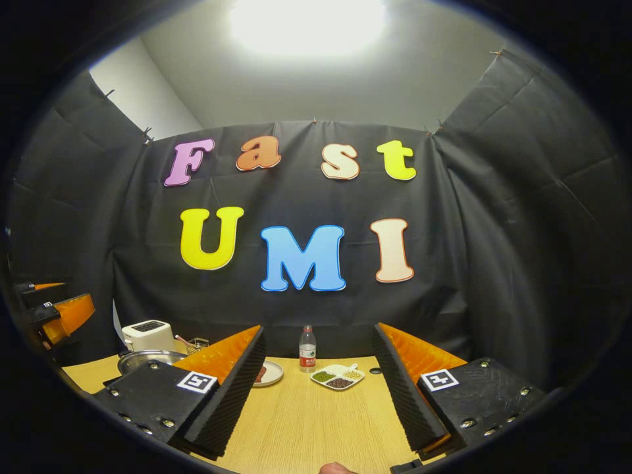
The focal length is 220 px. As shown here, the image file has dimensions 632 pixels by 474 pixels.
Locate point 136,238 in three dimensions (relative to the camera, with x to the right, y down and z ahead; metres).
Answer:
(-0.907, 0.002, 0.780)

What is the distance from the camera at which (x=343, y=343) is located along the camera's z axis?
77.6 cm

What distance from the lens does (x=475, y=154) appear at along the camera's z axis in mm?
678

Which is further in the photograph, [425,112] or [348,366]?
[425,112]

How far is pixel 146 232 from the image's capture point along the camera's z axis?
2.650 ft

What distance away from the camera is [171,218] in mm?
870

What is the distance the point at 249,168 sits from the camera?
3.201 ft

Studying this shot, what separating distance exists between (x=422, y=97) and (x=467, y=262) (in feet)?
7.469

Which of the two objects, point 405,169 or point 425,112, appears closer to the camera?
point 405,169

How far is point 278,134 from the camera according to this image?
1.034 metres

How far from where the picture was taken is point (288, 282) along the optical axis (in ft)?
2.785

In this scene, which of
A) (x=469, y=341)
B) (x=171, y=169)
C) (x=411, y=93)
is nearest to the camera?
(x=469, y=341)

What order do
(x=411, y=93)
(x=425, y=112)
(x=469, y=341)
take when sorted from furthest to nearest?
(x=425, y=112) → (x=411, y=93) → (x=469, y=341)

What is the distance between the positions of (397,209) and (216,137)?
1.092 meters

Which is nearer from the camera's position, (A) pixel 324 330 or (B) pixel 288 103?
(A) pixel 324 330

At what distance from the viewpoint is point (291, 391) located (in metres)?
0.494

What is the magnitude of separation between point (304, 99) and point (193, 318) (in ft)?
8.665

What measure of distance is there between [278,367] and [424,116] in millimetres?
3030

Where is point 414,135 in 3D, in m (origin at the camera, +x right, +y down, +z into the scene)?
(0.588, -0.696, 1.032)

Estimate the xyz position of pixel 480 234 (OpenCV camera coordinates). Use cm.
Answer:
(66.7, -1.6, 66.4)

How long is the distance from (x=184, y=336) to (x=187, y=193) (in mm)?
806

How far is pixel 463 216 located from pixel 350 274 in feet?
1.928

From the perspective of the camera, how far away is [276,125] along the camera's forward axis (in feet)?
3.472
